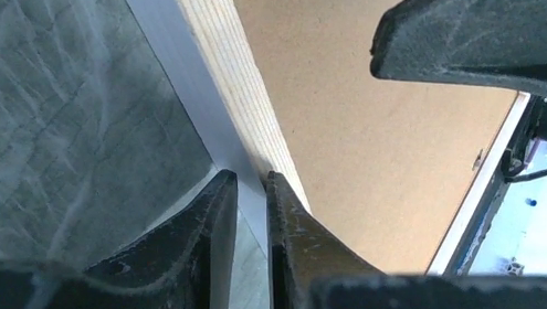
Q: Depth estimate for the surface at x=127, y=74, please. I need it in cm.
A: about 12.0 cm
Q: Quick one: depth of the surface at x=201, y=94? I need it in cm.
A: about 12.6 cm
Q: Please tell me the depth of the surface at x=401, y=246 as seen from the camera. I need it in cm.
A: about 31.6 cm
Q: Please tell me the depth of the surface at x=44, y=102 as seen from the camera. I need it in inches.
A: about 4.1 in
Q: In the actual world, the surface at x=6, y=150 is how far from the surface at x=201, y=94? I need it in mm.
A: about 48 mm
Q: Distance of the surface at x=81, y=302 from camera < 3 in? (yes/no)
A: yes
